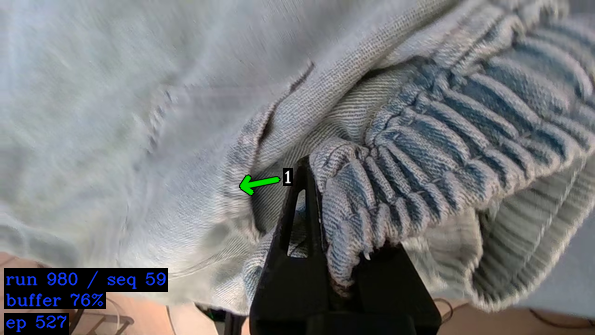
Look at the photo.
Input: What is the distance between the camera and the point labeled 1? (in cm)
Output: 14.3 cm
